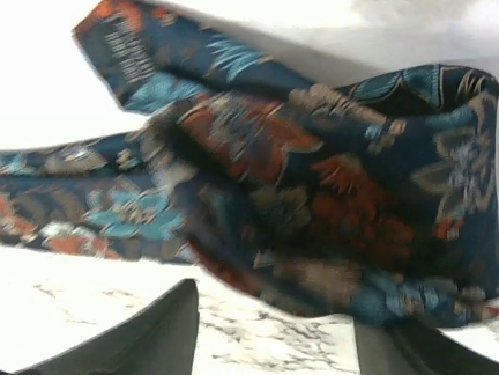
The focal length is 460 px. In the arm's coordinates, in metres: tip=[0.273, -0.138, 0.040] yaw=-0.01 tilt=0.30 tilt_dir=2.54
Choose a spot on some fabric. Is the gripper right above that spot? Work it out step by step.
Fabric: at (344, 199)
Going straight down, the gripper lands at: (297, 233)
Gap right in the picture ≈ 0.021 m
Gap up in the picture ≈ 0.042 m
Picture right, in the arm's axes = (cos(yaw), sin(yaw)) = (cos(-0.01), sin(-0.01)) = (1.000, -0.010)
Picture up, in the arm's axes = (-sin(yaw), cos(yaw)) = (0.010, 1.000)
Move = gap right · picture right + gap up · picture up = 0.021 · (1.000, -0.010) + 0.042 · (0.010, 1.000) = (0.021, 0.042) m
Target = tip + move = (0.273, -0.138) + (0.021, 0.042) = (0.294, -0.096) m
Length of the move = √(0.021² + 0.042²) = 0.047 m
Lined up (within 0.02 m)? 0.047 ≥ 0.02, so no
